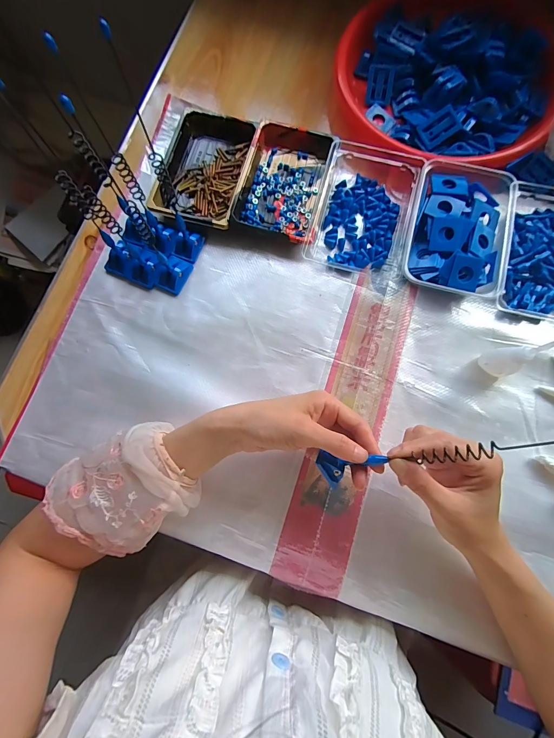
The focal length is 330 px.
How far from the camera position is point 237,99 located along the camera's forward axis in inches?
18.96

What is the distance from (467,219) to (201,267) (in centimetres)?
33.0

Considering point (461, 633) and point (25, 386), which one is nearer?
point (461, 633)

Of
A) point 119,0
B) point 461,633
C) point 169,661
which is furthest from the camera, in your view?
point 119,0

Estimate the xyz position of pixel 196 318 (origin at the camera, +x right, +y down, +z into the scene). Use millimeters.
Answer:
(-100, -62, 403)

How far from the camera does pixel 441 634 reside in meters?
0.328

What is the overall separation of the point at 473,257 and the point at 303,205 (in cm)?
21.8

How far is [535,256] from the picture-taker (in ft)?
1.273

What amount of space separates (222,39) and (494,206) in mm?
475

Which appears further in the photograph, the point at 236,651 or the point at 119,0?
the point at 119,0

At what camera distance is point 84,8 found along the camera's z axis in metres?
1.024

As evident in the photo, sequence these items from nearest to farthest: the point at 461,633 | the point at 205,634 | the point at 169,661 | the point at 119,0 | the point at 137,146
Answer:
the point at 169,661
the point at 205,634
the point at 461,633
the point at 137,146
the point at 119,0

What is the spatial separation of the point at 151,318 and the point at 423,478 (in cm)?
34.2

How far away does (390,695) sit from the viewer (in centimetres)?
26.9

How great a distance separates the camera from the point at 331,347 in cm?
39.5

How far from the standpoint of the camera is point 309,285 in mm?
411

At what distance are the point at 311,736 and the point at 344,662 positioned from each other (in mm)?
84

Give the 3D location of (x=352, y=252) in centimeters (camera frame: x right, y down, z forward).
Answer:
(9.6, -14.8, 41.4)

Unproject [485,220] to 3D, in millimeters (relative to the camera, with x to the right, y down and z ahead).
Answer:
(255, -182, 399)

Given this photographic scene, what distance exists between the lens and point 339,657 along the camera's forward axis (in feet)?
0.956

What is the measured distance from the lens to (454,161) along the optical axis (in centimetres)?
40.5

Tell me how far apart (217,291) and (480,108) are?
0.422m
